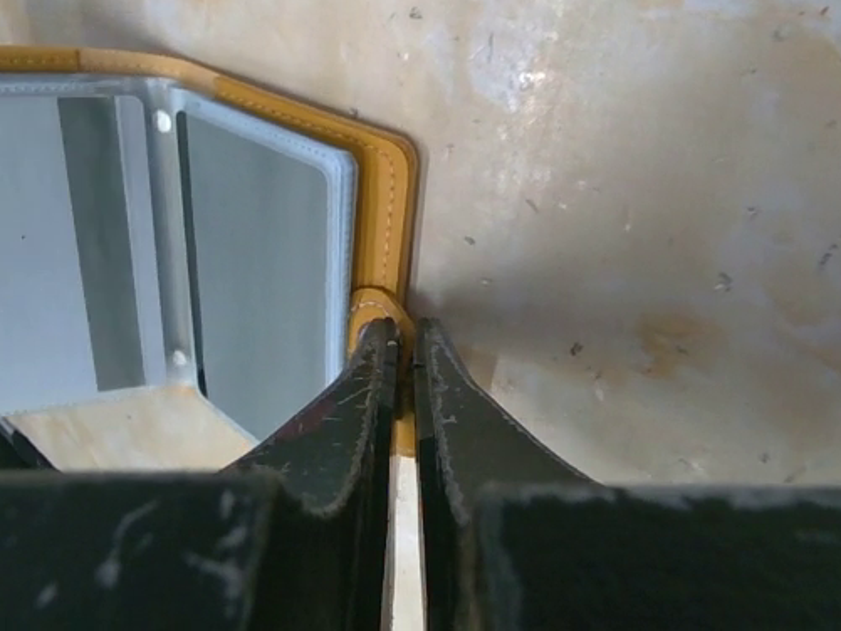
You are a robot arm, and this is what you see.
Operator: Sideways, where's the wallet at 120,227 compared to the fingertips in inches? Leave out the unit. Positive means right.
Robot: -3
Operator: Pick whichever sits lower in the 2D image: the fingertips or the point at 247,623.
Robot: the point at 247,623
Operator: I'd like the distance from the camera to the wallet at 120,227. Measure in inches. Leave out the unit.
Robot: 7
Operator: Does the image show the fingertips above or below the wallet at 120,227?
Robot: below
